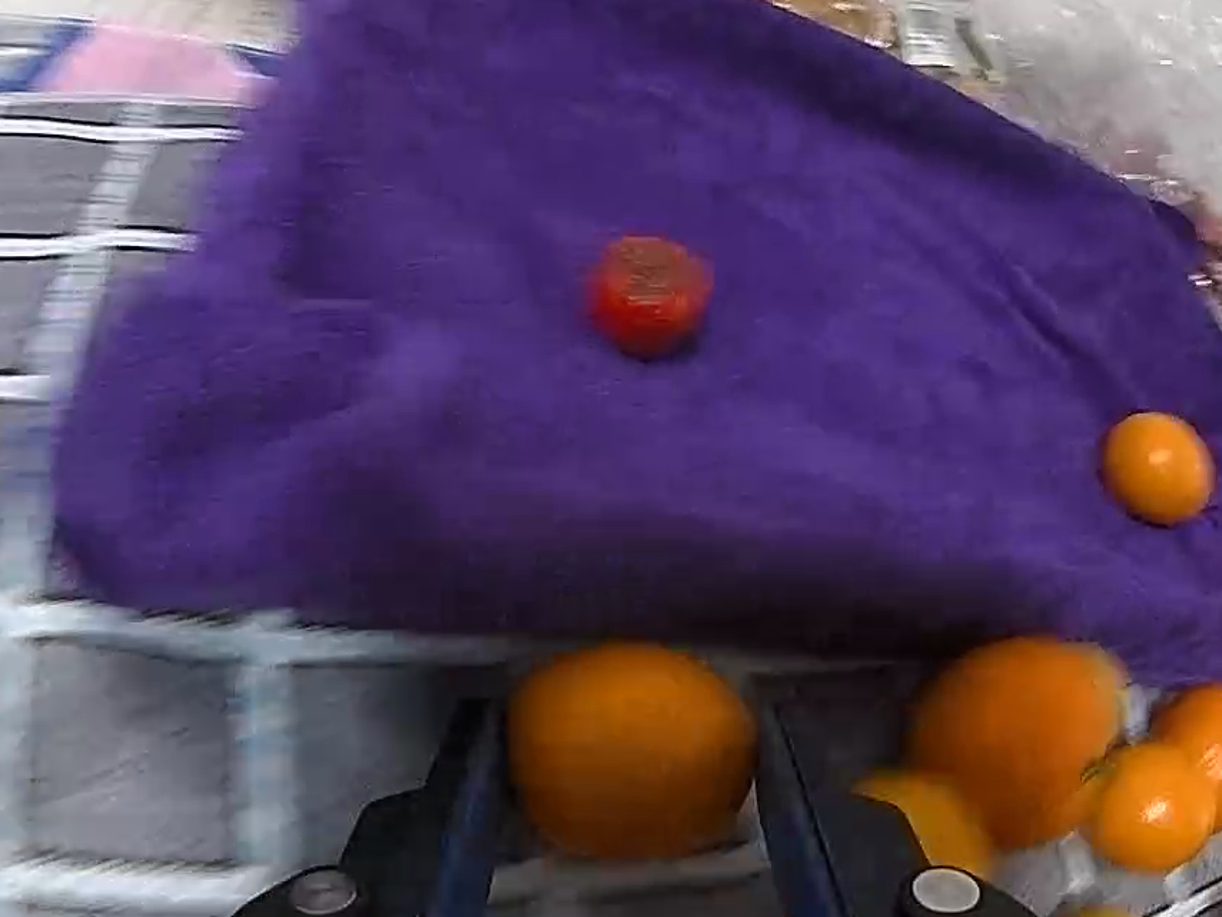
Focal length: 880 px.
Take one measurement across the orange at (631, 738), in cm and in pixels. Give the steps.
Actual size ~ 2.7 cm
Edge pixels: (631, 645), (631, 860)
Size in pixels = 860 - 645 = 215 px
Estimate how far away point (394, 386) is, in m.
0.110
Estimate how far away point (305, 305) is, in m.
0.116
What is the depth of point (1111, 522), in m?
0.233
